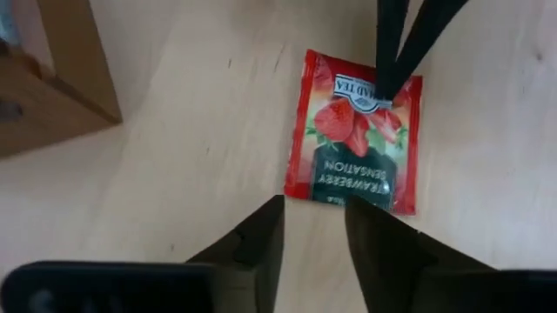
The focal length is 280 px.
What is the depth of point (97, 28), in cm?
14.1
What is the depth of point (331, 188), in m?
0.136
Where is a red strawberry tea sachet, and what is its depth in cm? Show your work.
Location: (354, 144)
Endpoints: (296, 123), (416, 142)
Size in the image = √((416 − 296)² + (142 − 123)²) = 121 px
Actual size ≈ 6.4 cm
Distance from the camera = focal length × actual size ÷ size in the image = 280 × 6.4 ÷ 121 = 14.8 cm
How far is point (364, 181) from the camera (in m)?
0.138
